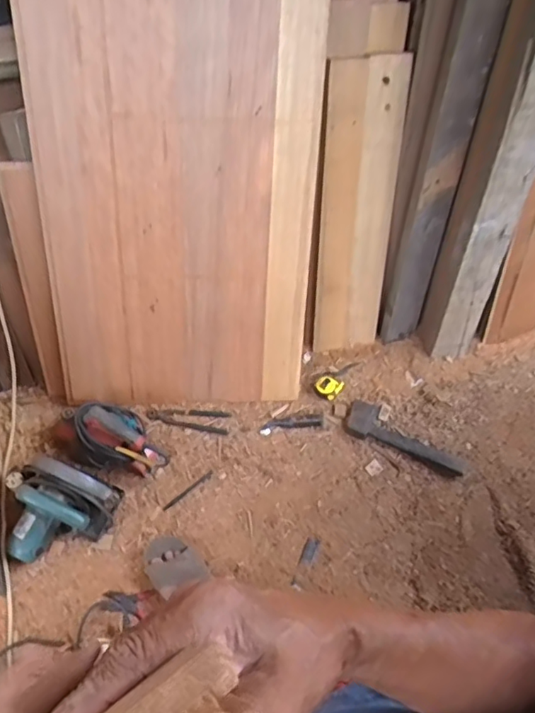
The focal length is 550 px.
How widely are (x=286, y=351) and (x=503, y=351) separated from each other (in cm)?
72.5

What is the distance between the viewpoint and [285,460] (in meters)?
1.415

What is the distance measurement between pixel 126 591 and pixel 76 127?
3.214 feet

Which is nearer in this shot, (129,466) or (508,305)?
(129,466)

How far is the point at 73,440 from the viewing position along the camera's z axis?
51.99 inches

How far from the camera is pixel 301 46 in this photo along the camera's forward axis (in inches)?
41.81

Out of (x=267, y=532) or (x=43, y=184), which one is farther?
(x=267, y=532)

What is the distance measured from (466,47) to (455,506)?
101.4 centimetres

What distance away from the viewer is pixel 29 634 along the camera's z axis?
113.2 centimetres

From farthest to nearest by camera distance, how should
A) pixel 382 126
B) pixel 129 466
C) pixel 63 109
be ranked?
pixel 129 466
pixel 382 126
pixel 63 109

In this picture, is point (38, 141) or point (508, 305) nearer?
point (38, 141)

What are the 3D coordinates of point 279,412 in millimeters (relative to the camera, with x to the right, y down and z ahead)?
(32, 151, 1500)

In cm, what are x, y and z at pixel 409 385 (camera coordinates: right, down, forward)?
(40.9, 8.3, 159.1)

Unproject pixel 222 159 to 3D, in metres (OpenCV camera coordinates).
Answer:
(-0.096, -0.423, 1.185)

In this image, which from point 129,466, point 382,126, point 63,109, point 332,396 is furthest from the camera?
point 332,396

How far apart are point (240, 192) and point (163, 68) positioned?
0.935 ft

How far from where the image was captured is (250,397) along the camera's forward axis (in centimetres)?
148.8

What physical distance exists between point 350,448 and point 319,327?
35.6 centimetres

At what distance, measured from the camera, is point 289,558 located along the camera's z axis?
1.271 m

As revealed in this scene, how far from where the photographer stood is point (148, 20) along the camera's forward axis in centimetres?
103.8

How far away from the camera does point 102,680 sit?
0.261 metres

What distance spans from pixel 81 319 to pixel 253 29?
2.424 feet

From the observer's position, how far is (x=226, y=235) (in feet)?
4.164
